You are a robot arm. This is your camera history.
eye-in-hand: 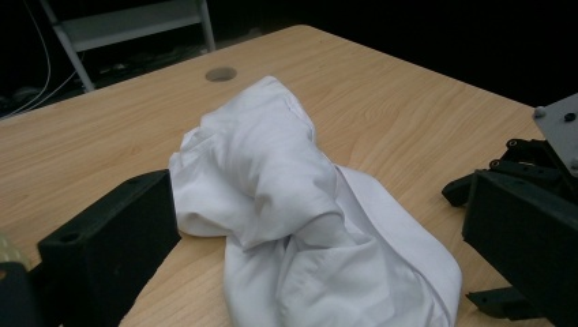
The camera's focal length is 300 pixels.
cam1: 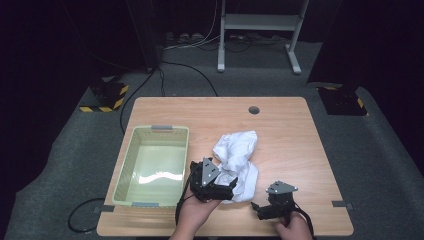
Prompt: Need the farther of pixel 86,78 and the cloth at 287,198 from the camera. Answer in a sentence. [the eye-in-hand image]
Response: Measured from the camera, the farther of pixel 86,78 and the cloth at 287,198 is pixel 86,78.

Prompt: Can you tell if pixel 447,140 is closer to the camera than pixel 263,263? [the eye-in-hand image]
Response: no

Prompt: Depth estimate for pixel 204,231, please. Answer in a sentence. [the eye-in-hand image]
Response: Pixel 204,231 appears at a camera distance of 241 mm.

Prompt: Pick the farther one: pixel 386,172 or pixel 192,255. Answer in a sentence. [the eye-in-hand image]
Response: Of the pair pixel 386,172 and pixel 192,255, the one farther out is pixel 386,172.

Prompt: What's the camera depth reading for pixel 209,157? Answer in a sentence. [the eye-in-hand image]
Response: The estimated depth of pixel 209,157 from the camera is 250 mm.

